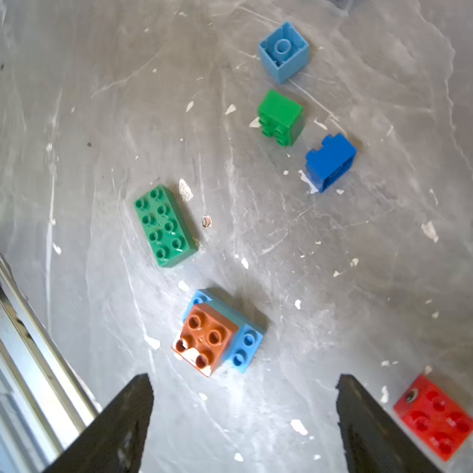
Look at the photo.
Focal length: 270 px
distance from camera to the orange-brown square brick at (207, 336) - 185 mm
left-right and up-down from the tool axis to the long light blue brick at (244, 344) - 4 mm right, 69 mm down
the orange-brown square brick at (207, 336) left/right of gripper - Left
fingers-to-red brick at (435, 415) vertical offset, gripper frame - 86 mm down
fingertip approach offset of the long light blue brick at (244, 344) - 84 mm
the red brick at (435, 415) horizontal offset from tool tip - 127 mm right
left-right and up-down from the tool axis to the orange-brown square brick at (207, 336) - 23 mm left, 52 mm down
